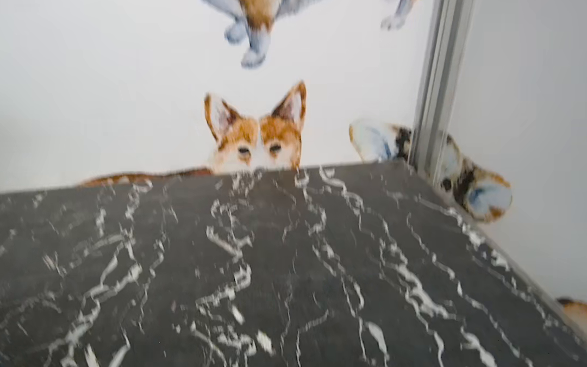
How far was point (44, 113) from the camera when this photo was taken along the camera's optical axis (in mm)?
479

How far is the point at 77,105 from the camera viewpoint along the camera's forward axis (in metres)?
0.484

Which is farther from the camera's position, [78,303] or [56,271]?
[56,271]

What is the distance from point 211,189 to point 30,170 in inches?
11.13

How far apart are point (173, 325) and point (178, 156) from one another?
295 millimetres

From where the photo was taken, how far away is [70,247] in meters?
0.376

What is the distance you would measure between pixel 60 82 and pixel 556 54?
0.575 m

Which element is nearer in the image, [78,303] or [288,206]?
[78,303]

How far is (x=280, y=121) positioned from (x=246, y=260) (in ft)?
0.786

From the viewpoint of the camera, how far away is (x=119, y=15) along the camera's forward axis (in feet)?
1.467

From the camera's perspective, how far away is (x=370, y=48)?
520 mm

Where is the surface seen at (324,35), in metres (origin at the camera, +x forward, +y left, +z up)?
(0.503, -0.038, 0.186)

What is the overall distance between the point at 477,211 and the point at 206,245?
0.353m

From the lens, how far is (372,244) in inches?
15.30

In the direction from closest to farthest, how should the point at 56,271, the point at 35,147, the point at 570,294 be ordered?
the point at 56,271 < the point at 570,294 < the point at 35,147

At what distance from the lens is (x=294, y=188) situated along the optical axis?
483 mm

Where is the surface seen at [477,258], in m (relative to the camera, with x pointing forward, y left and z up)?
(0.374, -0.177, -0.069)

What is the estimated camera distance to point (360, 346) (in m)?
0.283

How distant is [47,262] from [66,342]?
11.5 cm

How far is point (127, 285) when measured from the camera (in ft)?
1.079

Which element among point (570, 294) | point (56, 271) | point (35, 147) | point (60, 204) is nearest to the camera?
point (56, 271)

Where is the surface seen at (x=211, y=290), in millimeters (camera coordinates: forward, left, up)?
(328, 77, -91)
